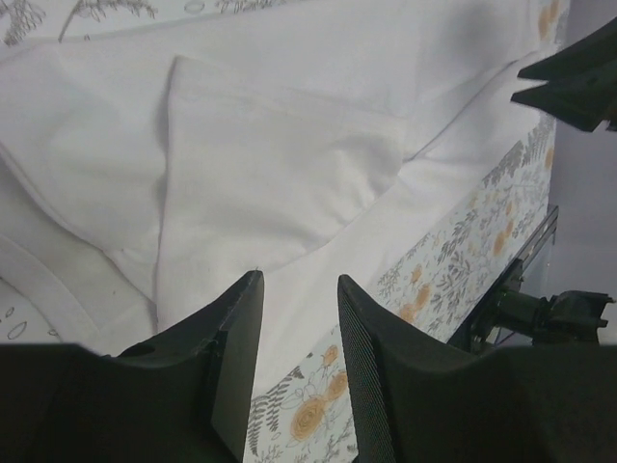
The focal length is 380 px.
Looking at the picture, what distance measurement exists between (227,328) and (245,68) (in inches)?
6.64

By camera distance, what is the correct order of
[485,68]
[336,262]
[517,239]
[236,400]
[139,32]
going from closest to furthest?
[236,400] < [139,32] < [336,262] < [485,68] < [517,239]

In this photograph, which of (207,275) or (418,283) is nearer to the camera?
(207,275)

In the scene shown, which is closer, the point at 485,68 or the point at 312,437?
the point at 312,437

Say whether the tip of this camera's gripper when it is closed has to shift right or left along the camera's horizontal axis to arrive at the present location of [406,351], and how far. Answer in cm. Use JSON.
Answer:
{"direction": "right", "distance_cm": 2.2}

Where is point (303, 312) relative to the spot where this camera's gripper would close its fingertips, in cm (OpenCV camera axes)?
(0.3, 4.1, 14.1)

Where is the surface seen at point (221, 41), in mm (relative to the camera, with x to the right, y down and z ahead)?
(-42, -102, 198)

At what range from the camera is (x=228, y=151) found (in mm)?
216

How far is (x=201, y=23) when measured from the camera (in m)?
0.19

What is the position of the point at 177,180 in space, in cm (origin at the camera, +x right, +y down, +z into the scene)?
(-6.5, -2.8, 19.9)

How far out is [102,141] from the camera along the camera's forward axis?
0.17m

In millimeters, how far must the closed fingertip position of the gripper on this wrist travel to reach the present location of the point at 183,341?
74

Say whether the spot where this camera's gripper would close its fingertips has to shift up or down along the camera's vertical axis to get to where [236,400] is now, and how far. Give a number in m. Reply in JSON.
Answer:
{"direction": "down", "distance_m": 0.025}

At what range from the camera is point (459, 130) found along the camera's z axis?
40.2 cm

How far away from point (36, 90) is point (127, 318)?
11.3 centimetres

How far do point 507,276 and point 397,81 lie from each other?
1.476ft

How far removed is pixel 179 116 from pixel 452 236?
0.36 metres

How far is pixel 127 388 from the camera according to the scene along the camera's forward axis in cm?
4.4

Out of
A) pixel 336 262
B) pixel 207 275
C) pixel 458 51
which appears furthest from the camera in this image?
pixel 458 51

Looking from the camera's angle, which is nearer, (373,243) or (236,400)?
(236,400)

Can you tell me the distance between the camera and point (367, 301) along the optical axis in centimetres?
10.8

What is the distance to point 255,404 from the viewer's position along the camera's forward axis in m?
0.28

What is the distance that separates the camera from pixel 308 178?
264mm

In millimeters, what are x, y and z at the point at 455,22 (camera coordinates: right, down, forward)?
(145, -199, 350)

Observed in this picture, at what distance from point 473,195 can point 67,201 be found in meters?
0.44

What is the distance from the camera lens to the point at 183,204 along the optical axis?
0.20 metres
